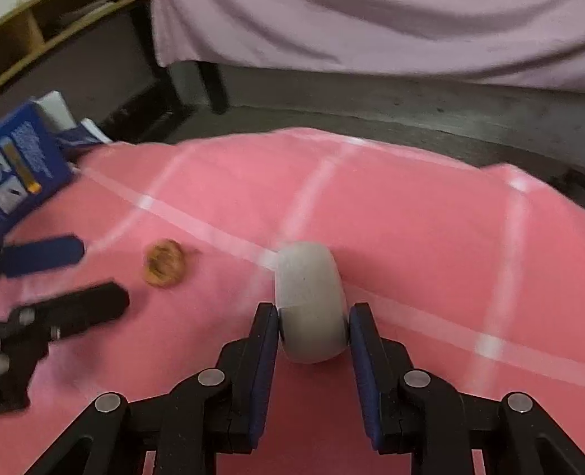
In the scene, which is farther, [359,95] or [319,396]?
[359,95]

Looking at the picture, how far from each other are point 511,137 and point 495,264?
925mm

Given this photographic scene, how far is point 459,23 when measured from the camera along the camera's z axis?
602mm

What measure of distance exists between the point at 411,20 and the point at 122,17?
107.6 cm

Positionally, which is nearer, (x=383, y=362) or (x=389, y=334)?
(x=383, y=362)

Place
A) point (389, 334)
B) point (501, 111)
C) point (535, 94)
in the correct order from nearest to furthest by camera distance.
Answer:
point (389, 334) < point (535, 94) < point (501, 111)

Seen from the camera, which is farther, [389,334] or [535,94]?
[535,94]

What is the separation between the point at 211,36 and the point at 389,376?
1076 millimetres

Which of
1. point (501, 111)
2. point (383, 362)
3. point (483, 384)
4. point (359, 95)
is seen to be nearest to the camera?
point (383, 362)

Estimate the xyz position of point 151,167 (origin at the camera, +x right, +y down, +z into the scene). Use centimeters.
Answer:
(-10.4, -5.1, 23.5)

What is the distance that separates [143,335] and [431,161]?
0.179 m

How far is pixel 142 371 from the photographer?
0.440 ft

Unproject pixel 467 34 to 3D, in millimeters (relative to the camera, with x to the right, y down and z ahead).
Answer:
(397, -463, 611)

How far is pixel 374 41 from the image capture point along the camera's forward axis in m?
0.740

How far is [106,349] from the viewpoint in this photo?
0.142 metres

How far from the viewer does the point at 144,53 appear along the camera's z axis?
118.8 centimetres

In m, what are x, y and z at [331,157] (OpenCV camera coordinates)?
(0.022, -0.047, 0.197)

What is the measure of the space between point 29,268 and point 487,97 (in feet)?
3.326

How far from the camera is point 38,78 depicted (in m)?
0.824

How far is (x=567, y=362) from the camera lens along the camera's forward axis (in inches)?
3.90

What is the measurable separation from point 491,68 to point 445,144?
306mm

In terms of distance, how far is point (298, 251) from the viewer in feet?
0.468

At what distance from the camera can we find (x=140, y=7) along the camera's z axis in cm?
102.3
